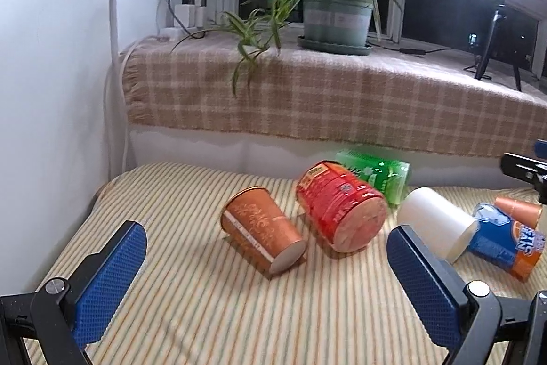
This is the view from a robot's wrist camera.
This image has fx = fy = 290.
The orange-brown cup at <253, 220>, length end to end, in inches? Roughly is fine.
about 4 inches
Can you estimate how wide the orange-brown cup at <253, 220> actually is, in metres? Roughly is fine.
about 0.06 metres
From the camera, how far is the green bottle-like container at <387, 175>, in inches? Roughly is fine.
about 16 inches
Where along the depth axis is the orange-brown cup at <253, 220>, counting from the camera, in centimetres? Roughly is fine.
about 30 centimetres
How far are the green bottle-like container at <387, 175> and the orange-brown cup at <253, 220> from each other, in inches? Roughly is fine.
about 9 inches
